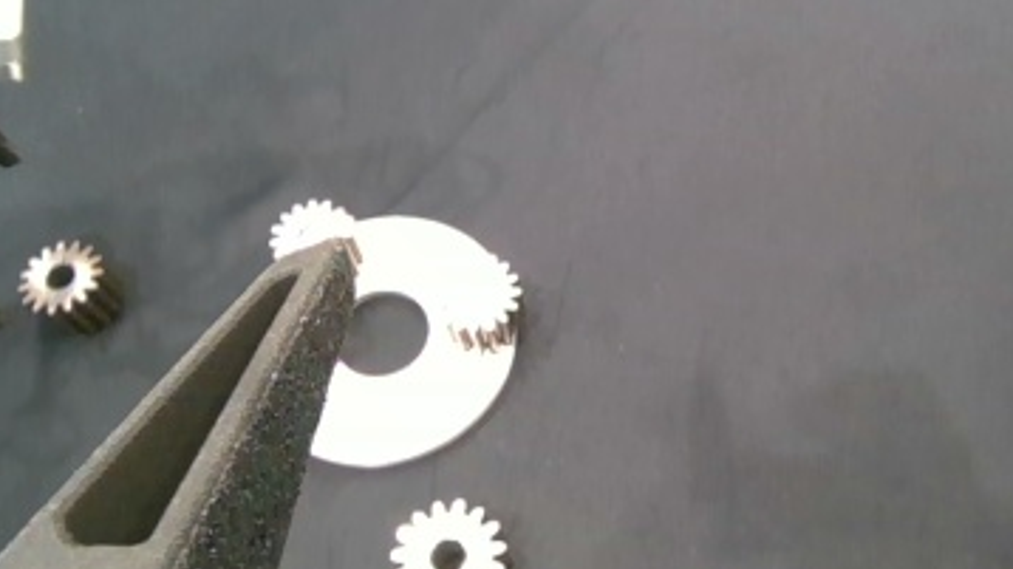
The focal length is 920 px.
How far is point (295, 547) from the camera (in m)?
0.432
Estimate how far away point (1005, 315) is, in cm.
48.5
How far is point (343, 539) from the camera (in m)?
0.434
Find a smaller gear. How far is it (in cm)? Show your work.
Location: (451, 561)
Opposite edges: (395, 567), (505, 551)
Size in the image = sqrt((505 - 395)^2 + (567 - 551)^2) = 111 px
Real size: about 5.0 cm
Depth = focal length * real size / size in the image = 920 * 5.0 / 111 = 41.4 cm
